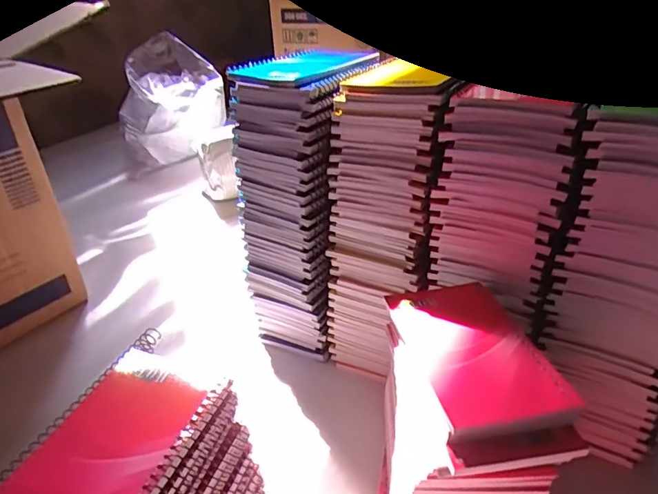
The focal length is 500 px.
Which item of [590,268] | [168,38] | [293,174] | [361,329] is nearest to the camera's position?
[590,268]

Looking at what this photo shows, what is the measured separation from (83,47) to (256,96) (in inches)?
40.55

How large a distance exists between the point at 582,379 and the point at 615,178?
175 millimetres

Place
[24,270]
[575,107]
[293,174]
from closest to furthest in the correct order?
[575,107] < [293,174] < [24,270]

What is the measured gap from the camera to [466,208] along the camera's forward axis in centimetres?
38.2

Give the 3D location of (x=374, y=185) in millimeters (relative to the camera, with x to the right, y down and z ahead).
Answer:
(39, -52, 428)

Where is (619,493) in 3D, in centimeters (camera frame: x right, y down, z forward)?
(23.4, 19.9, 40.6)

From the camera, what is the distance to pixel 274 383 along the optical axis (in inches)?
19.93

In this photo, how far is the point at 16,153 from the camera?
0.526 metres

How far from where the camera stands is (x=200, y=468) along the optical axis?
30.6 cm

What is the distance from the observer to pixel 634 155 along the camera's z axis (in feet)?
1.007

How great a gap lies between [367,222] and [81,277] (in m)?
0.390

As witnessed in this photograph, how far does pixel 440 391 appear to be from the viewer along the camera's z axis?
29.9cm

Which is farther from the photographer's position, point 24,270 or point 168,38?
point 168,38

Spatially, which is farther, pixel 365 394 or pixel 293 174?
pixel 365 394

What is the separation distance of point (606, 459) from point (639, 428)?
0.044 meters

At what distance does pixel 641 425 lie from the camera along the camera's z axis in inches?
15.43

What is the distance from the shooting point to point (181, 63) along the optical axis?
3.383 feet

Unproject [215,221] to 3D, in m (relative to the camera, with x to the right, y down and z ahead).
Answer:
(-0.194, -0.044, 0.862)

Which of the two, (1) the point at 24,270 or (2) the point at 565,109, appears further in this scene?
(1) the point at 24,270

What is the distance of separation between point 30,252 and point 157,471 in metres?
0.394

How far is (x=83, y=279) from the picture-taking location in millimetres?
627

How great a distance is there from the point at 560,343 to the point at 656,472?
0.457 feet
